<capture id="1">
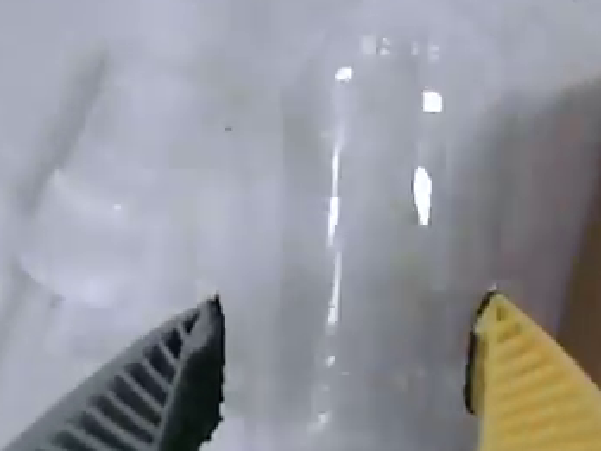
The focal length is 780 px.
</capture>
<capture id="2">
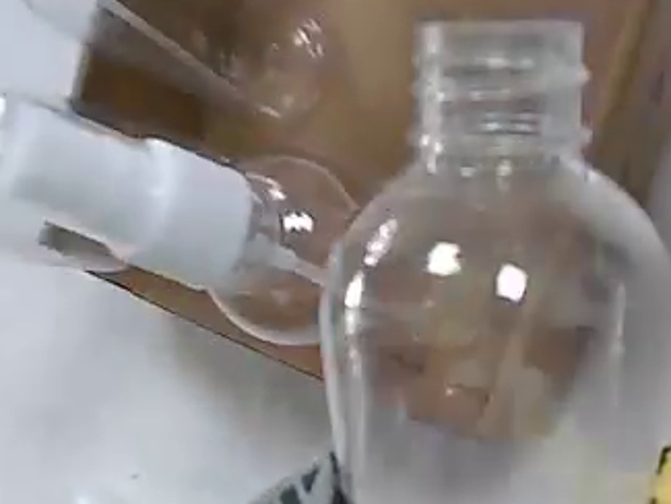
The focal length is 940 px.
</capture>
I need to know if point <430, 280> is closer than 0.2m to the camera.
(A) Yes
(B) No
(A) Yes

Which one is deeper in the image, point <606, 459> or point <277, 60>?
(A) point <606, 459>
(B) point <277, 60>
(B) point <277, 60>

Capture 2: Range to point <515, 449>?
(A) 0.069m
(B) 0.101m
(B) 0.101m

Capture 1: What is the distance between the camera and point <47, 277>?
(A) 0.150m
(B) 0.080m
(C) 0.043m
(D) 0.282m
(A) 0.150m

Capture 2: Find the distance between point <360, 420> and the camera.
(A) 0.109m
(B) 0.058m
(A) 0.109m

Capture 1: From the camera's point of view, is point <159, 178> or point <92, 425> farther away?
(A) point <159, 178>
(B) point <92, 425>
(A) point <159, 178>

